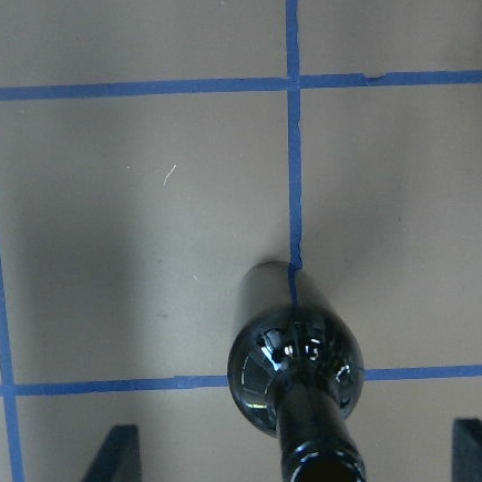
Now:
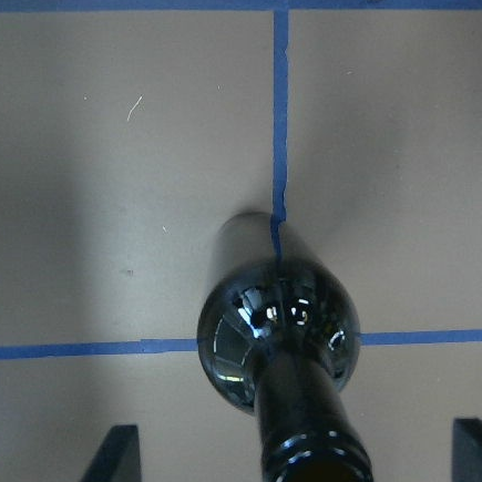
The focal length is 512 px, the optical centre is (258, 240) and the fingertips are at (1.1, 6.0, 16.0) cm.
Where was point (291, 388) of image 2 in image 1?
[304, 410]
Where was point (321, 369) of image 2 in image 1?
[329, 396]
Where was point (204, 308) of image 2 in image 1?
[233, 347]
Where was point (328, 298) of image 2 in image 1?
[336, 338]
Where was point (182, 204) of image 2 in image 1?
[210, 255]
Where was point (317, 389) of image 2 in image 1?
[325, 411]
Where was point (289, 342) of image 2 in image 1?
[303, 374]
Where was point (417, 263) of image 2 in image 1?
[421, 304]
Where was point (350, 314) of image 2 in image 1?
[355, 351]
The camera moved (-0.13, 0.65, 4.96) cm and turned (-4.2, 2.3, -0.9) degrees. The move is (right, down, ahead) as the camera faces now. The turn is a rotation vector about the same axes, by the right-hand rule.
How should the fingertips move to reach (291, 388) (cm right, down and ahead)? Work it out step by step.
Same point in image 1: (304, 410)
Lens distortion: small
Corrected for the turn = (304, 410) rotated by (4.2, -2.3, 0.9) degrees = (280, 369)
Parallax in y = 369 - 388 = -19 px
Pixels from centre = 369 - 240 = 129 px
Depth = (focal length * move down - pixels from centre * move ahead) / parallax = (512 * 0.65 - 129 * 4.96) / (-19) = (332.8 - 639.84) / (-19) = -307.04 / (-19) = 16.2 cm
Right of the camera = (x - centre x) * depth / focal length = (291 - 258) * 16.2 / 512 = 1.0 cm
Down from the camera = (y - centre y) * depth / focal length = (388 - 240) * 16.2 / 512 = 4.7 cm
From the fingertips = (right, down, depth) - fingertips = (1.0, 4.7, 16.2) - (1.1, 6.0, 16.0) = (-0.1, -1.3, 0.2) cm
Is that point where the fingertips would close? maybe
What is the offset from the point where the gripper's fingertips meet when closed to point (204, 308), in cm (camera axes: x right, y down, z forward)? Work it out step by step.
Same point in image 1: (233, 347)
Lens distortion: small
Corrected for the turn = (233, 347) rotated by (4.2, -2.3, 0.9) degrees = (211, 308)
Parallax in x = 211 - 204 = 7 px, too small to triangulate
Estimated depth: about 22.6 cm
Right of the camera = (x - centre x) * depth / focal length = (204 - 258) * 22.6 / 512 = -2.4 cm
Down from the camera = (y - centre y) * depth / focal length = (308 - 240) * 22.6 / 512 = 3.0 cm
From the fingertips = (right, down, depth) - fingertips = (-2.4, 3.0, 22.6) - (1.1, 6.0, 16.0) = (-3.5, -3.0, 6.6) cm
Is that point where the fingertips would close? no
